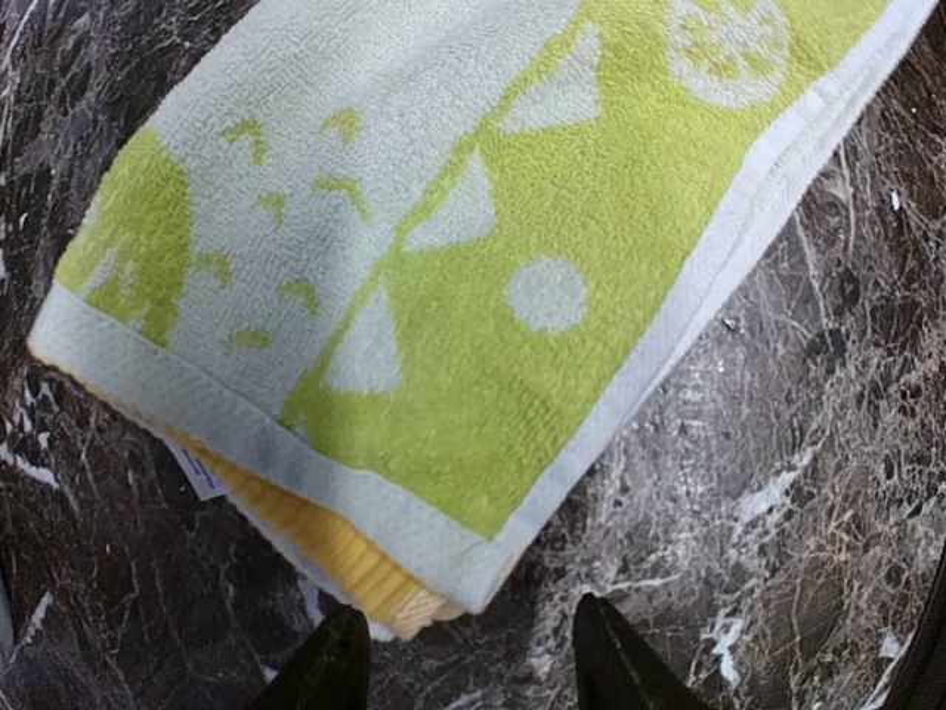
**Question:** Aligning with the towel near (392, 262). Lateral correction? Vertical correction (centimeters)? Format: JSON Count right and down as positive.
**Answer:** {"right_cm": -1.5, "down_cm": -6.6}

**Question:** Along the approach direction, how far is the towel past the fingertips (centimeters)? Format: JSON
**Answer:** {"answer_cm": 2.5}

